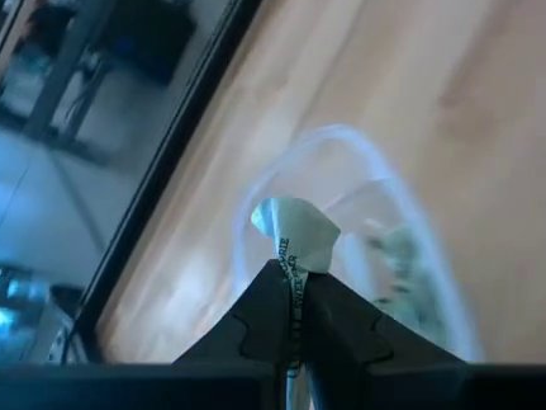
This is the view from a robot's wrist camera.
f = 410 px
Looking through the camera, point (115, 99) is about 2.86 metres away.
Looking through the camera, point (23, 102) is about 2.53 metres away.
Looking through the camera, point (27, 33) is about 2.41 metres away.
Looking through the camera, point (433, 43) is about 0.23 metres away.
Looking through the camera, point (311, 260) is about 0.10 metres away.
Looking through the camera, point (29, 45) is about 2.44 metres away.
